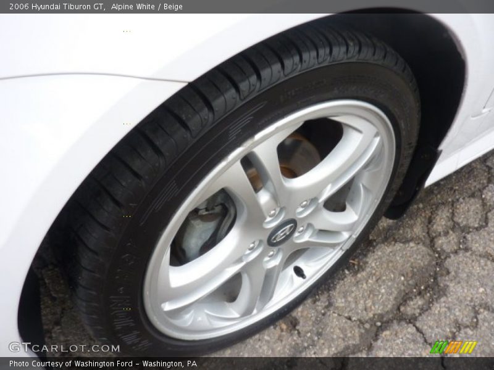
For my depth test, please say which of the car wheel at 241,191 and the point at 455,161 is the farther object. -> The point at 455,161
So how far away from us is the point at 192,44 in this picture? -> 949 mm
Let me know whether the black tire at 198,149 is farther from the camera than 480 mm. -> Yes
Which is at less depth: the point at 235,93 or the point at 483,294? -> The point at 235,93
